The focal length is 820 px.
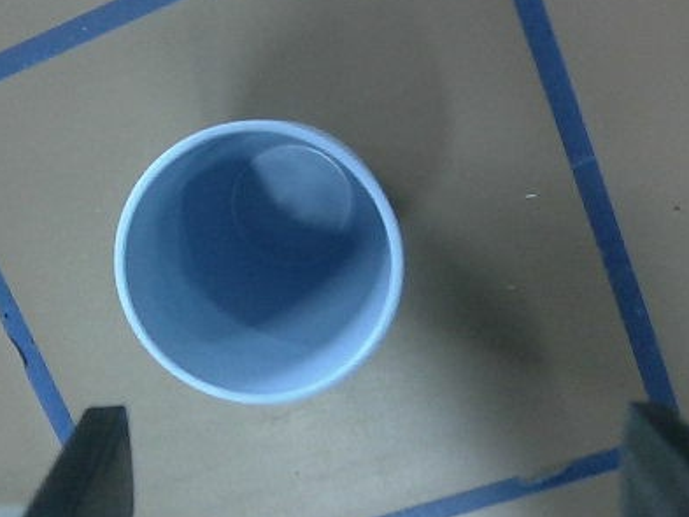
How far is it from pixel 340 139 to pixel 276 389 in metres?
0.119

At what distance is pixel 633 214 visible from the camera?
0.312m

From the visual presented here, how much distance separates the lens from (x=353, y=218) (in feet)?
1.037

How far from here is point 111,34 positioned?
0.308 m

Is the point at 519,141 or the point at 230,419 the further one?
the point at 230,419

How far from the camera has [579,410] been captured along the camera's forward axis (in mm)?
334

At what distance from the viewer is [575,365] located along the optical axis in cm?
32.9

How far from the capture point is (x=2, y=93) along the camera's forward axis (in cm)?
31.7

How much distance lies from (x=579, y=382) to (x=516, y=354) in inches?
1.08

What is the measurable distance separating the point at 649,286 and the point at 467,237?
0.072 meters

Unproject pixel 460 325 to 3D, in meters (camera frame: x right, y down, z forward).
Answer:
(0.046, 0.026, 0.328)

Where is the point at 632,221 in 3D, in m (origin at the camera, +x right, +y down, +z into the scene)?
(0.108, -0.014, 0.313)

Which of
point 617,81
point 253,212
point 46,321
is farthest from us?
point 46,321

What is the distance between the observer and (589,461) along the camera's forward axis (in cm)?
33.9

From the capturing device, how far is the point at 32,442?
357 mm

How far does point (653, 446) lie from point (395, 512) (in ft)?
0.768

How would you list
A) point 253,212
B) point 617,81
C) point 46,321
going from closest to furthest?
point 617,81, point 253,212, point 46,321

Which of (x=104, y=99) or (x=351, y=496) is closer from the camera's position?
(x=104, y=99)

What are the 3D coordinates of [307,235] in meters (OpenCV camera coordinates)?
(-0.014, -0.009, 0.321)

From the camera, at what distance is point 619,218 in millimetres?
313

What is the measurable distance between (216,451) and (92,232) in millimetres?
106

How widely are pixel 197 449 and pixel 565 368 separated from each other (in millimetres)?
156

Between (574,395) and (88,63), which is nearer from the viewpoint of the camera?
(88,63)
